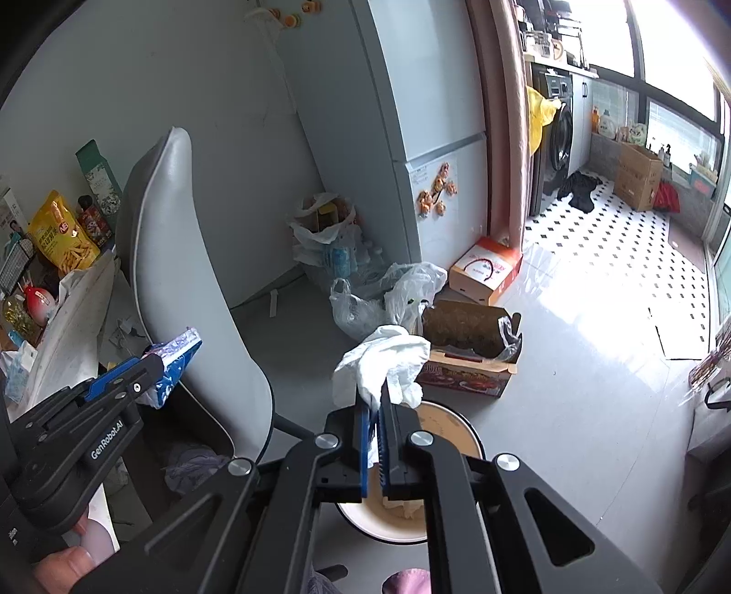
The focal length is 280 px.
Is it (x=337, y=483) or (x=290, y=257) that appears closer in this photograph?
(x=337, y=483)

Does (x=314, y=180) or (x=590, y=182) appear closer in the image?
(x=314, y=180)

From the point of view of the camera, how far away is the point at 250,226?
1091 millimetres

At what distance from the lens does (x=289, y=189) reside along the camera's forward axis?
3.543ft

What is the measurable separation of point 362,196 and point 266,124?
1.597 feet

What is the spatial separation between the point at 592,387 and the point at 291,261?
1378mm

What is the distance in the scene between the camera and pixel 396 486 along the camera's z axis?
0.216 ft

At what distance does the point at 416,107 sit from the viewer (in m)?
0.591

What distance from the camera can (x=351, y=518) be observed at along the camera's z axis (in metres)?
0.346

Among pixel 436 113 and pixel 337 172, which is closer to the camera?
pixel 436 113

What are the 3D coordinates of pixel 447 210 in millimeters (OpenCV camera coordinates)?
(284, -352, 892)

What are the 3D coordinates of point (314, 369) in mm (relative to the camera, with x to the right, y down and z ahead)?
(-187, 206, 1012)

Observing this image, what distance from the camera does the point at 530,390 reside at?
2.547ft

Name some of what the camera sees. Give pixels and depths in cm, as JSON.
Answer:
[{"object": "fridge", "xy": [410, 114], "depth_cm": 59.6}, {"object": "white-orange box", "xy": [486, 270], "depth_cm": 101.1}, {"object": "open cardboard box", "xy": [470, 347], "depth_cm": 71.7}, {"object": "crumpled white tissue", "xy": [385, 358], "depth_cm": 13.1}, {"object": "round white bin", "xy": [461, 431], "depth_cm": 41.5}]

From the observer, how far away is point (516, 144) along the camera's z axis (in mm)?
747

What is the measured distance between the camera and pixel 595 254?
1.071m

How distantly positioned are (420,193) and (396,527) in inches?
33.02

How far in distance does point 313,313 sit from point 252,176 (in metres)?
0.635
